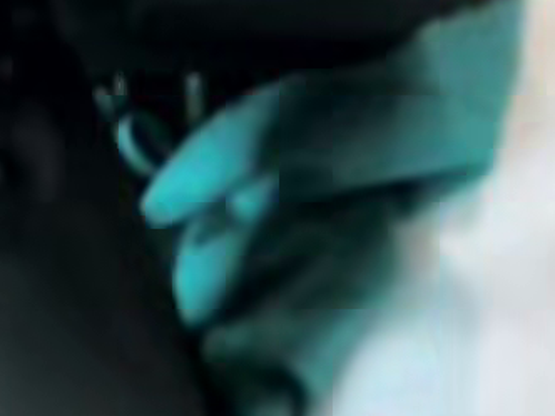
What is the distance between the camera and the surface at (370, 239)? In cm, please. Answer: It's about 14 centimeters away.
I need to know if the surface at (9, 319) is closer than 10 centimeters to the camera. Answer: Yes.
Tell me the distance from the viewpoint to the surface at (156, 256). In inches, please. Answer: About 3 inches.
